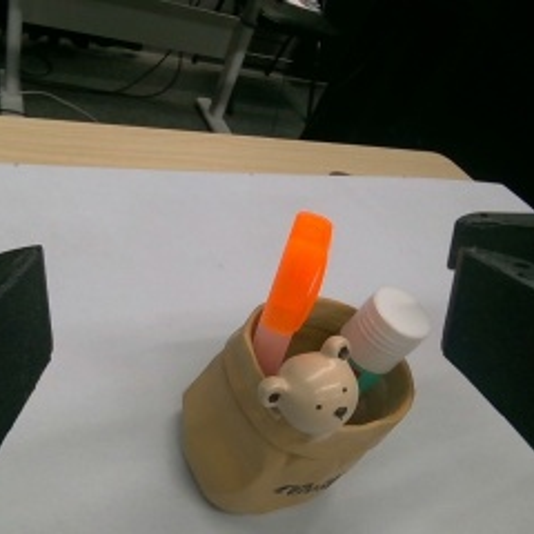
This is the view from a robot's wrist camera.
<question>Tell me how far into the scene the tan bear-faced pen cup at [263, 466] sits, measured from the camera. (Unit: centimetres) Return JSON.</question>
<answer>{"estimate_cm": 18.9}</answer>
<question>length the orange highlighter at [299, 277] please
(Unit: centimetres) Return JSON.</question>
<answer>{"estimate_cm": 6.3}</answer>
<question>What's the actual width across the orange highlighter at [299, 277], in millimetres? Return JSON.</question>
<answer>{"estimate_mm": 15}</answer>
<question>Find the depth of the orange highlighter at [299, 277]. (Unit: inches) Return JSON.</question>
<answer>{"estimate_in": 6.4}</answer>
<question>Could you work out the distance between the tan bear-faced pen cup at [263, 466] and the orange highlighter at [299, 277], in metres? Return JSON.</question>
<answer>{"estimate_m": 0.080}</answer>
